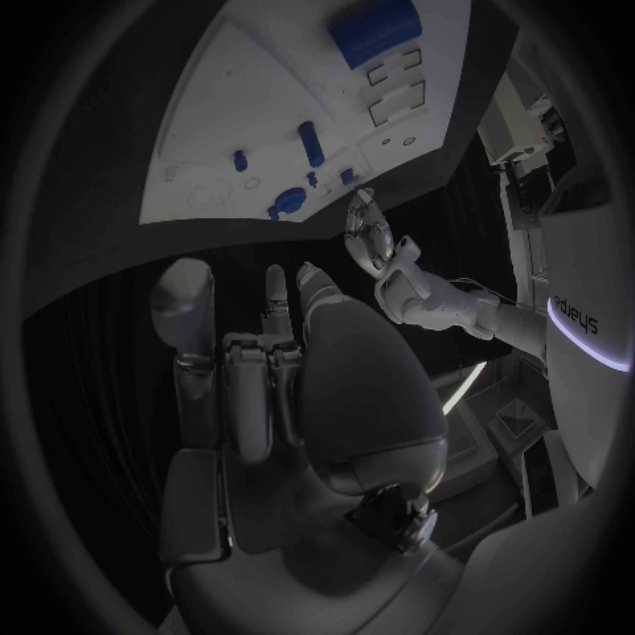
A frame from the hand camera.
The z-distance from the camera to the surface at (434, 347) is 113.7 cm.
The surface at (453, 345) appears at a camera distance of 109.1 cm.
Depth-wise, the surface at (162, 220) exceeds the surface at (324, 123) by 3.2 cm.
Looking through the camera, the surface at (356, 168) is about 27.9 cm away.
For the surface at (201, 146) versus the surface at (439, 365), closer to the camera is the surface at (201, 146).
